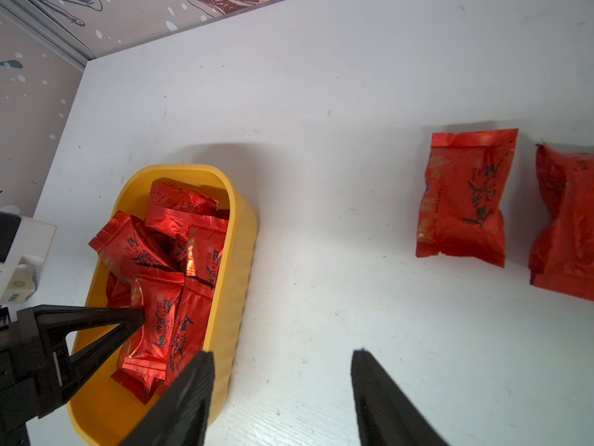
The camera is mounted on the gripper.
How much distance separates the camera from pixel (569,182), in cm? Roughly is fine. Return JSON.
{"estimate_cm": 17}

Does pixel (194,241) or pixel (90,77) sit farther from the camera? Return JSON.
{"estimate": "pixel (90,77)"}

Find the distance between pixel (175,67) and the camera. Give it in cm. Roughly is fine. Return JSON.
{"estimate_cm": 39}

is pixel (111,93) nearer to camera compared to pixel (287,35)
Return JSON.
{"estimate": false}

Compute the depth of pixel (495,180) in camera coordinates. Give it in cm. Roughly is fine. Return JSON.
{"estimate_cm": 18}

